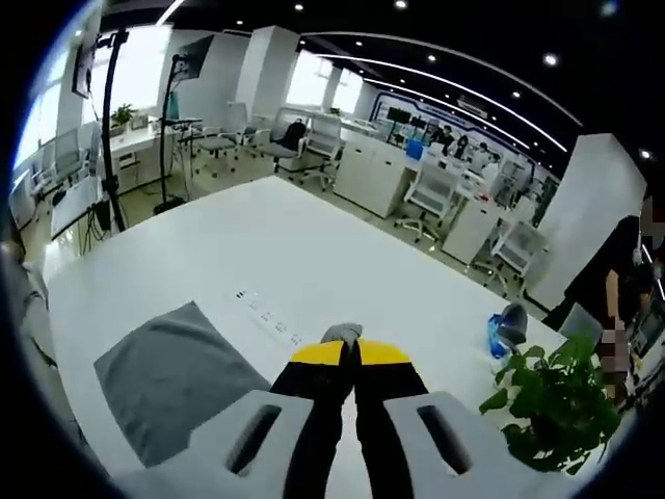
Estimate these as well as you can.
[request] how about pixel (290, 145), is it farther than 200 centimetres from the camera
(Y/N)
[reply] Y
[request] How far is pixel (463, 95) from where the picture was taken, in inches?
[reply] 170.8 inches
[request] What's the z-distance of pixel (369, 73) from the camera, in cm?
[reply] 524.9 centimetres
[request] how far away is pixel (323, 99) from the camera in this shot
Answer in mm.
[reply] 5273 millimetres
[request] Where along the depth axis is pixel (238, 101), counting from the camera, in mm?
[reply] 3314 millimetres
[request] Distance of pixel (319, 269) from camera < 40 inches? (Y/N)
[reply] Y
